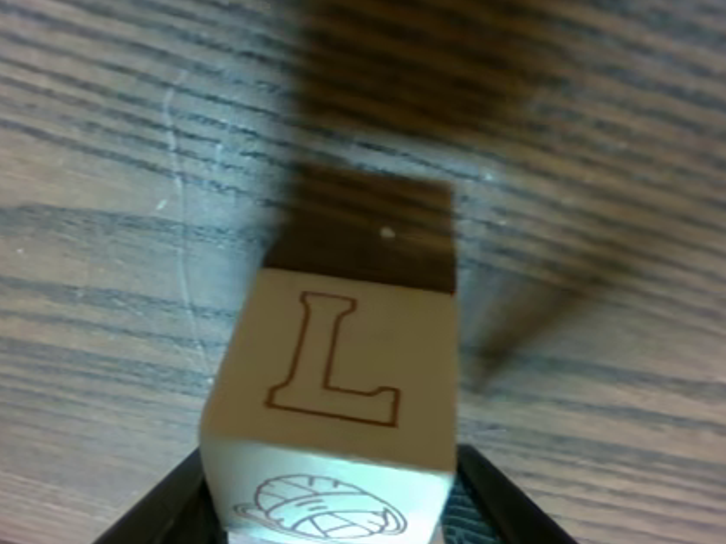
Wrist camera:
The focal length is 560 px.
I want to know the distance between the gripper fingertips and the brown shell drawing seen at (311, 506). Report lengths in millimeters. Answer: 19 mm
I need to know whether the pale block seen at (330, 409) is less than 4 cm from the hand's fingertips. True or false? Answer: true
